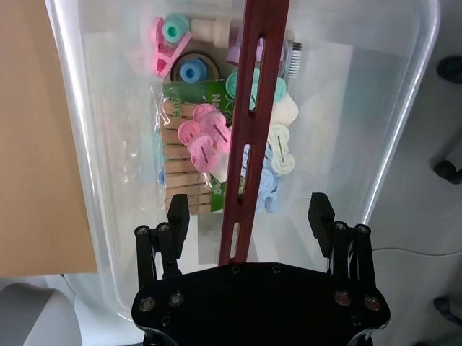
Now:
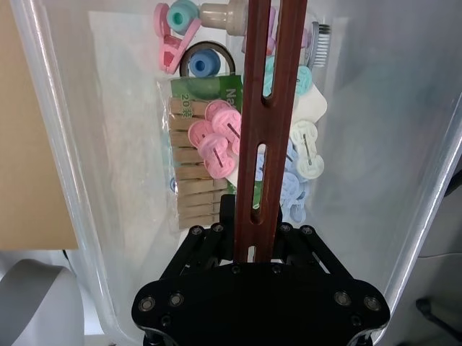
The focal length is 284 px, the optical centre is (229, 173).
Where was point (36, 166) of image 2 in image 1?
[14, 187]
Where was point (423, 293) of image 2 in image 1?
[441, 294]
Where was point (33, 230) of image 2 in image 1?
[17, 254]
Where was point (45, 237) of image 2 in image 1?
[32, 261]
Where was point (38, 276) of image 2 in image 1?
[27, 301]
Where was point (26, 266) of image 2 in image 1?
[16, 289]
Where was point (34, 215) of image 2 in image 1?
[17, 239]
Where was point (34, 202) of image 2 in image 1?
[15, 225]
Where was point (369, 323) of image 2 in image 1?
on the gripper
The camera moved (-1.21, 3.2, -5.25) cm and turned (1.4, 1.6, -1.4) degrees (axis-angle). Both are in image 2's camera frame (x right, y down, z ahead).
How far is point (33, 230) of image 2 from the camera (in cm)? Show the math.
In image 1: (17, 254)
Lens distortion: small
Corrected for the turn = (17, 254) rotated by (-1.4, -1.6, 1.4) degrees = (1, 258)
Disparity in x = 1 - 33 = -32 px
Pixels from centre = 1 - 229 = -228 px
Depth = (focal length × move right - pixels from centre × move ahead) / disparity = (284 × (-1.21) - (-228) × (-5.25)) / (-32) = (-343.64 - 1197) / (-32) = -1540.64 / (-32) = 48.1 cm
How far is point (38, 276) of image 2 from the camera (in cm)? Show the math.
In image 1: (27, 301)
Lens distortion: small
Corrected for the turn = (27, 301) rotated by (-1.4, -1.6, 1.4) degrees = (9, 307)
Disparity in y = 307 - 276 = 31 px
Pixels from centre = 307 - 173 = 134 px
Depth = (focal length × move down - pixels from centre × move ahead) / disparity = (284 × 3.2 - 134 × (-5.25)) / 31 = (908.8 - (-703.5)) / 31 = 1612.3 / 31 = 52.0 cm
